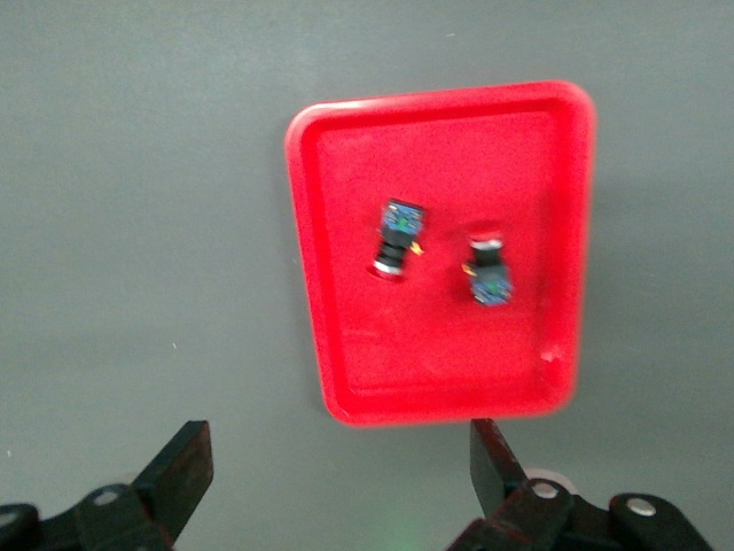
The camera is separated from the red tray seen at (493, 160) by 41.2 centimeters.
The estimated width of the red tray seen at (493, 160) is 26.9 centimeters.
